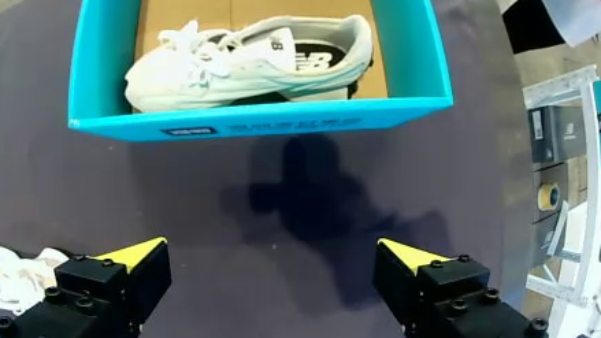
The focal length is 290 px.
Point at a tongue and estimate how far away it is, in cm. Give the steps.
Pixel: (274, 48)
Endpoints: (234, 49), (295, 49)
Size in the image = 295 - 234 = 61 px
Real size ~ 6.1 cm
Distance = focal length * real size / size in the image = 290 * 6.1 / 61 = 29.0 cm
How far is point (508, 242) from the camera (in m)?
0.36
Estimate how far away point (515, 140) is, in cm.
38.0
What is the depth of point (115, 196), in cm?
35.4
